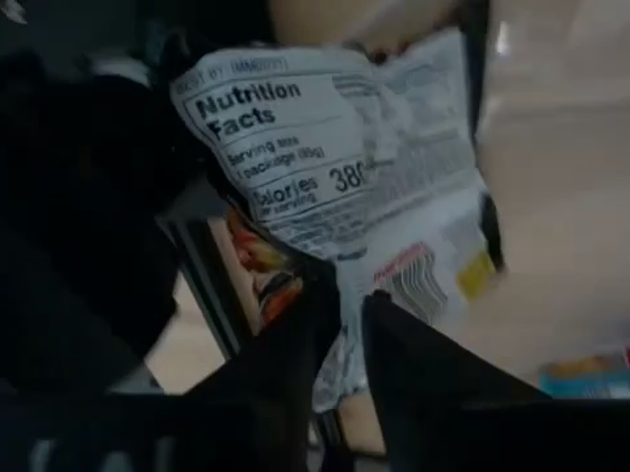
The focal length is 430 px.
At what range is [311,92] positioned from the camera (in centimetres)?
10.3

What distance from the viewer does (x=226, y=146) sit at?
95 millimetres

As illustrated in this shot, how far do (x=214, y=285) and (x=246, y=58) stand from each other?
0.621 ft

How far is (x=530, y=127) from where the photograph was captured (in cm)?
17.8

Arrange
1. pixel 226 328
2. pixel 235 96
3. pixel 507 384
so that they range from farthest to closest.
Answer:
pixel 226 328 > pixel 235 96 > pixel 507 384

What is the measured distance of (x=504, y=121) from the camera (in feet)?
0.587

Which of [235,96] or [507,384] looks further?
[235,96]

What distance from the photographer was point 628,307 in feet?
0.749

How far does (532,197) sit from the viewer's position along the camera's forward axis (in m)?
0.199

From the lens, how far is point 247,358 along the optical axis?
0.068 metres

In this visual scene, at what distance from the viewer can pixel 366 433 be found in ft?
1.271

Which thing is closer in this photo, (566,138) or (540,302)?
(566,138)

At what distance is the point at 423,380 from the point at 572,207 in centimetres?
17.1

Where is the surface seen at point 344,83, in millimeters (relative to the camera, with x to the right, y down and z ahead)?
(7, -39, 109)

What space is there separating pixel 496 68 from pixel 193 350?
0.301 meters

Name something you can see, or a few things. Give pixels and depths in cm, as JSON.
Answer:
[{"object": "white packet", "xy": [339, 156], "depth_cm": 10.8}]

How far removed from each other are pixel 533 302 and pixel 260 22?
0.202m

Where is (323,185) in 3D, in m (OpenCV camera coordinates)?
(0.002, -0.013, 0.106)
